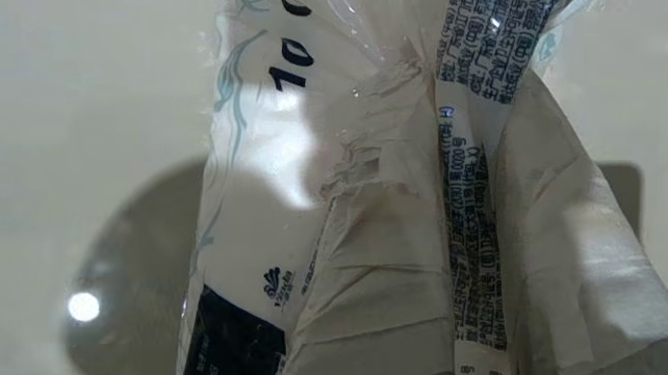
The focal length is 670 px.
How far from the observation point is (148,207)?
0.18 m

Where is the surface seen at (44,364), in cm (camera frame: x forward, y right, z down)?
(19.7, -7.9, 4.8)

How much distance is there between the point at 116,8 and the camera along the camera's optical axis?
0.17m

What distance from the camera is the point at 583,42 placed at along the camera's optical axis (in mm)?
158

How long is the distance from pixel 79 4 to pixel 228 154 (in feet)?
0.20

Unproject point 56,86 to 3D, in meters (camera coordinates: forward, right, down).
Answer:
(0.174, -0.069, -0.026)

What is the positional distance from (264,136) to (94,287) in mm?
80

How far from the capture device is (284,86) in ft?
0.45

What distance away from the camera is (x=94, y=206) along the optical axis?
0.18 meters

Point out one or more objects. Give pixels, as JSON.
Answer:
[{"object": "wrapper", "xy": [399, 6]}]

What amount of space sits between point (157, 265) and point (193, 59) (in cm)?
5.6

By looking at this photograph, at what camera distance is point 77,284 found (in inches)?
7.45

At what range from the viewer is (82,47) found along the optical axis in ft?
0.56

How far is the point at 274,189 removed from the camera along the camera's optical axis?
0.14m
